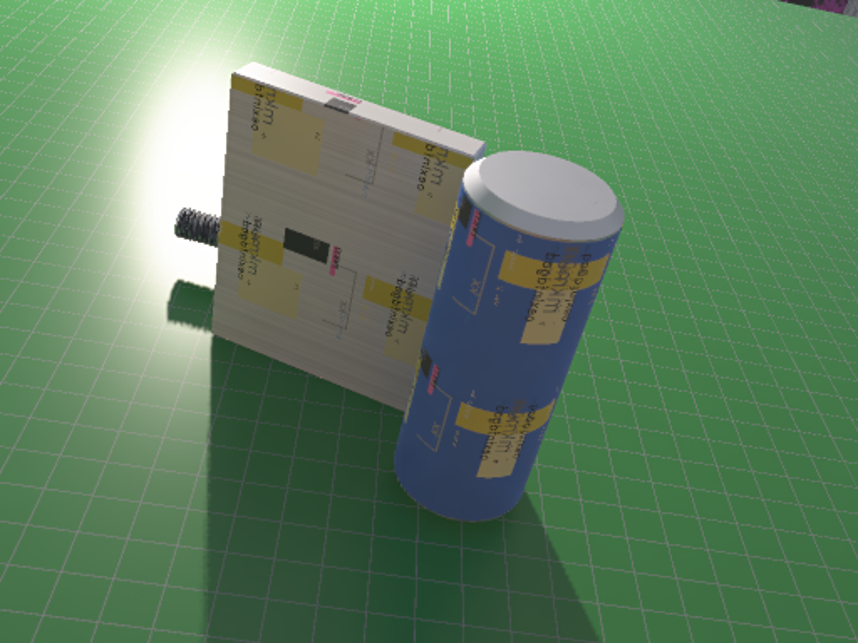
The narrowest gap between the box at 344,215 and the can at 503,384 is 1.2cm.
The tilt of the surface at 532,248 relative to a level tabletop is 90°.
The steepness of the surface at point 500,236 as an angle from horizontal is 90°.
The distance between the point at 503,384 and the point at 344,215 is 9.7cm.
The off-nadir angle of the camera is 55°.
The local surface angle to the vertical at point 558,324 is 0°.
